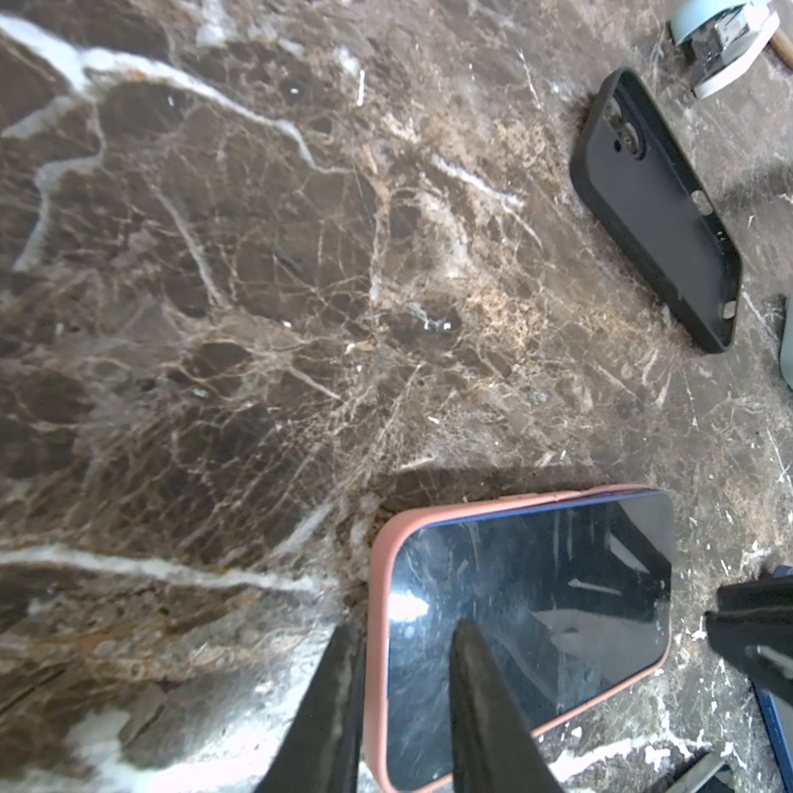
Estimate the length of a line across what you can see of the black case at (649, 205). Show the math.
Actual size ≈ 15.5 cm
Edge pixels: (591, 106), (730, 344)
Size in pixels = √((730 - 591)² + (344 - 106)²) = 276 px
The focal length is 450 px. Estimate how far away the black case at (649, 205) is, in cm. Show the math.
Distance = focal length · actual size / size in pixels = 450 · 15.5 / 276 = 25.3 cm
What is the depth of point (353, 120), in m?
0.15
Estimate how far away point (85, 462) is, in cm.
10.0
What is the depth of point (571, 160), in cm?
21.0
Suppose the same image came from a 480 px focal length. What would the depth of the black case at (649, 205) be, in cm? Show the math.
Distance = focal length · actual size / size in pixels = 480 · 15.5 / 276 = 27.0 cm
